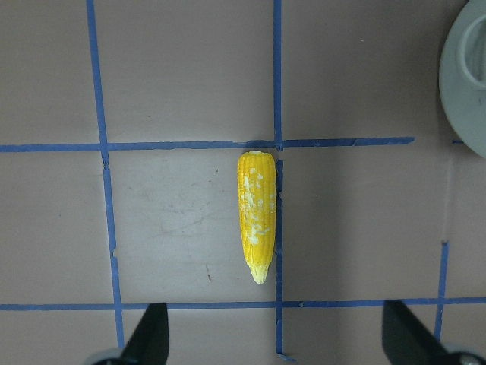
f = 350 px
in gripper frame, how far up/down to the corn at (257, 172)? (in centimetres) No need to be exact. 4cm up
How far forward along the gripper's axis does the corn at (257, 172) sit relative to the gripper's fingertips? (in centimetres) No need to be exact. 28cm
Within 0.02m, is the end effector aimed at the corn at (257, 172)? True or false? false
